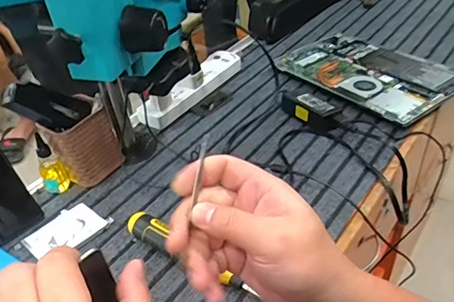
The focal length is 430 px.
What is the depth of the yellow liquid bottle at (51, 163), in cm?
64.2
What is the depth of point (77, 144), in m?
0.61
